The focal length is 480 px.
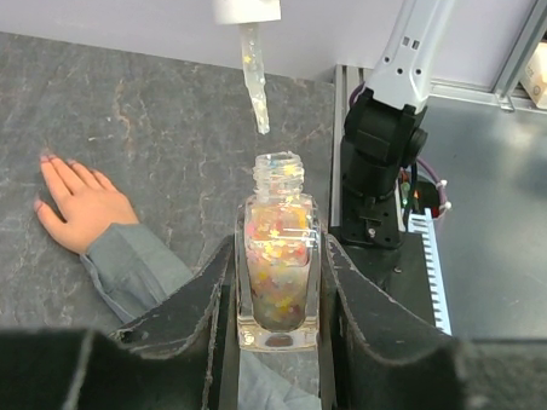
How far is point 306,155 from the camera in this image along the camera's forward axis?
65.8 cm

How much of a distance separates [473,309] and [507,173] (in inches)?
10.20

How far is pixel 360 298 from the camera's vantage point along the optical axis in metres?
0.10

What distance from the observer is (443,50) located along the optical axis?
2.592ft

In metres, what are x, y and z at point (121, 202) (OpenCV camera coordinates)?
(-0.168, -0.003, 0.531)

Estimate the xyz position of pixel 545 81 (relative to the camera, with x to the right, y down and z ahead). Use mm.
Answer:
(459, -208, 774)

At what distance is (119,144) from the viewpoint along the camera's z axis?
633 millimetres

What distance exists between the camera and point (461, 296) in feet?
1.70

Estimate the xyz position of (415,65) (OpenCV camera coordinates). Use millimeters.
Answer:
(140, -138, 459)

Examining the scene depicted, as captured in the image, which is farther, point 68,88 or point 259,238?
point 68,88

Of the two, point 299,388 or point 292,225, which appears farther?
point 299,388

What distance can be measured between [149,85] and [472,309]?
0.55 m

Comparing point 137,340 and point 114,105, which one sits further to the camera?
point 114,105

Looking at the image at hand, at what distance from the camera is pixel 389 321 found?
0.303 ft

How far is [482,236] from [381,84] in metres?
0.24

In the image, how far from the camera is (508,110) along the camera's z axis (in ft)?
2.59

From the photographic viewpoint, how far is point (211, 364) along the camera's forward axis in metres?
0.10

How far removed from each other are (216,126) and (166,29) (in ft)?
0.84

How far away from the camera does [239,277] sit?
116 mm

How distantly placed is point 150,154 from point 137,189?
6.5 centimetres

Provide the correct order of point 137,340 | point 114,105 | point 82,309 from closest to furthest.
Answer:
point 137,340, point 82,309, point 114,105

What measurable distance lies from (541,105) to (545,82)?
0.04 m

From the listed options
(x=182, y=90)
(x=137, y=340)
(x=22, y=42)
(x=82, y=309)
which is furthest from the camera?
(x=22, y=42)
